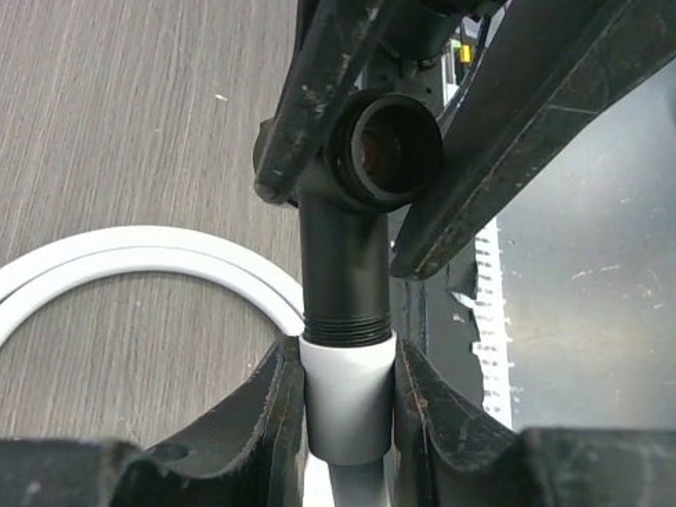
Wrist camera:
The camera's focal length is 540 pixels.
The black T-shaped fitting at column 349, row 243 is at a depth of 112 mm.
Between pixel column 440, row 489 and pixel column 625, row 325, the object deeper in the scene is pixel column 625, row 325.
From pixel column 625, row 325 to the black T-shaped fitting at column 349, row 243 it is 408 mm.
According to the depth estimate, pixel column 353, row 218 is 111 mm from the camera.
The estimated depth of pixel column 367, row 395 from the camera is 117 mm.
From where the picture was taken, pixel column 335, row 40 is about 78 mm away.
